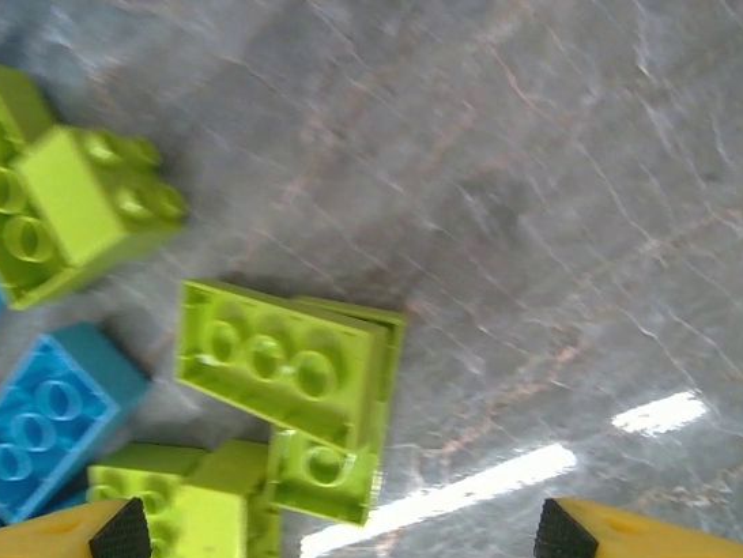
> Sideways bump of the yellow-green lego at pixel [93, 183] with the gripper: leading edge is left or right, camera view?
left
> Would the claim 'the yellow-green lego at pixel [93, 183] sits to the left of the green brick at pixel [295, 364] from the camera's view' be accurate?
yes
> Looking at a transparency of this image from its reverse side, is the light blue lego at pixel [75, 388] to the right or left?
right
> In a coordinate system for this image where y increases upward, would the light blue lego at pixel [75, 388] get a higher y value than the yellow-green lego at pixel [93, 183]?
no
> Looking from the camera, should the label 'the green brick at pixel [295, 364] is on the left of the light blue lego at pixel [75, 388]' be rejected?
yes
